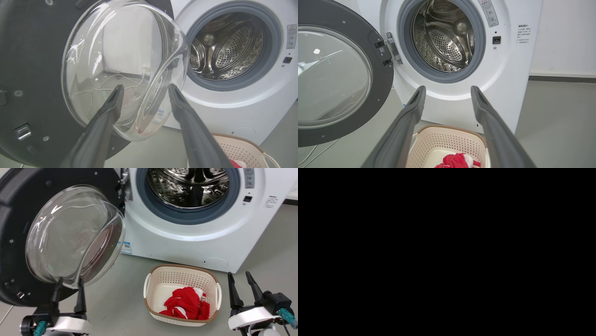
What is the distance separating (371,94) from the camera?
45.5 cm

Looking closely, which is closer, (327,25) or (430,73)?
(327,25)

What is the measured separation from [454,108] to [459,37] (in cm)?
47.2

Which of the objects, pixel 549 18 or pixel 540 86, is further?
pixel 540 86

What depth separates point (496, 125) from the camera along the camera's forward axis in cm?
6.9

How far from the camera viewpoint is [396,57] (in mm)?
518

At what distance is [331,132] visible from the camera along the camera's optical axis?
0.39 m

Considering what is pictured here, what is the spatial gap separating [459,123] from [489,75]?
31.8 centimetres

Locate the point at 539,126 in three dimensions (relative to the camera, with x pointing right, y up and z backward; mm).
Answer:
(497, -227, -597)

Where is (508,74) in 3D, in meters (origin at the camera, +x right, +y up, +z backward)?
(0.203, 0.030, -0.371)

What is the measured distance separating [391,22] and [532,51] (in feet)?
1.62

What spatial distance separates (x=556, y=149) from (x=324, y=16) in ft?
3.27

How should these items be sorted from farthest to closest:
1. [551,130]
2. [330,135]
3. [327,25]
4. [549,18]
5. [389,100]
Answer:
[389,100], [549,18], [551,130], [330,135], [327,25]

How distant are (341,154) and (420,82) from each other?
0.66 m

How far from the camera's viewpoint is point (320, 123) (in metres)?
0.35

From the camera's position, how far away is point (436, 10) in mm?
717

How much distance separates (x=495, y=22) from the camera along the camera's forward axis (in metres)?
0.32

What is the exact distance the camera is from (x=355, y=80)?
15.93 inches

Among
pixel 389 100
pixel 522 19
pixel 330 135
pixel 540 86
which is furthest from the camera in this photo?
pixel 389 100

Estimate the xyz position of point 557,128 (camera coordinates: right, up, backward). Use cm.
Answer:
(57.3, -23.2, -56.5)

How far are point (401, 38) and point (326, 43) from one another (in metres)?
0.23

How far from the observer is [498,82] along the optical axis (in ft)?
1.30

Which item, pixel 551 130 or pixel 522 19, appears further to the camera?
pixel 551 130
